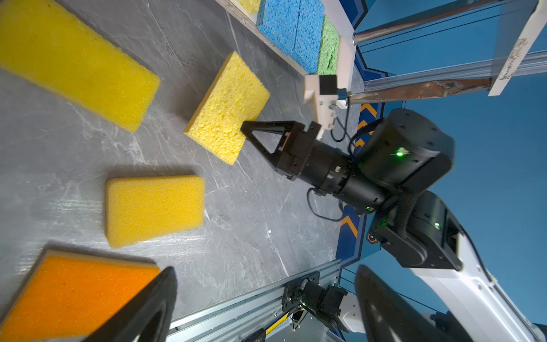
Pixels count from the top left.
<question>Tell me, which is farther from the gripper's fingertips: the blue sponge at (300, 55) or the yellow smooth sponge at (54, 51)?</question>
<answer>the blue sponge</answer>
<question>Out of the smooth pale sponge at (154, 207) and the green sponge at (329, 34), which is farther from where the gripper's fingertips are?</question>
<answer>the green sponge</answer>
